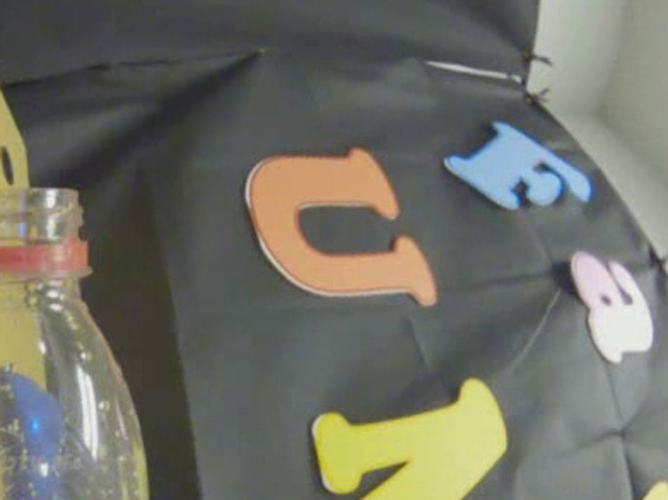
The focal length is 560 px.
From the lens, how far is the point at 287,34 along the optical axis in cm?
119.3

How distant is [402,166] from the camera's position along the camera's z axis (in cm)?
119.2

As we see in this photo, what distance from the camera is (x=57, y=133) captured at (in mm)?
911

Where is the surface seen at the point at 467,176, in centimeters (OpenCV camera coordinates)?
(32.9, -19.2, 125.9)

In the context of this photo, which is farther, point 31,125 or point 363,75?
point 363,75

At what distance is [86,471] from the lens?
9.6cm

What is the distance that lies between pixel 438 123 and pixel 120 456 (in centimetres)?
135.8

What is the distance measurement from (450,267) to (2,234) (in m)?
0.993

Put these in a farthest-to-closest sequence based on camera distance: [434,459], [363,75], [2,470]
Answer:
[363,75]
[434,459]
[2,470]

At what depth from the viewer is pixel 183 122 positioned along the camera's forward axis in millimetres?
1023

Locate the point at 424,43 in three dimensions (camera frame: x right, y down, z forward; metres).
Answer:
(0.319, -0.619, 1.421)

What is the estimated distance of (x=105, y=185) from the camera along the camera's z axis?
88.0 cm

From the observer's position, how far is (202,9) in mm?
1058

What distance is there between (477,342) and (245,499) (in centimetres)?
51.0

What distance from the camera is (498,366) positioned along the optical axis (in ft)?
3.034

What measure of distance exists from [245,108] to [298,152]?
0.507 ft

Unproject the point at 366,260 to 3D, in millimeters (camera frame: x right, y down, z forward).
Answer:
(58, 18, 976)

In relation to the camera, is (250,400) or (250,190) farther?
(250,190)

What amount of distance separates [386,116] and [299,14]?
1.045 ft

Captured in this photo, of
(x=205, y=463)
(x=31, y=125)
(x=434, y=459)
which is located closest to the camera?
(x=205, y=463)

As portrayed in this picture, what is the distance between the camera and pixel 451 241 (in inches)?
42.94

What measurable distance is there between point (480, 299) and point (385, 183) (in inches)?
12.22

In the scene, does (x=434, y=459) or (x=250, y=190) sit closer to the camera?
(x=434, y=459)
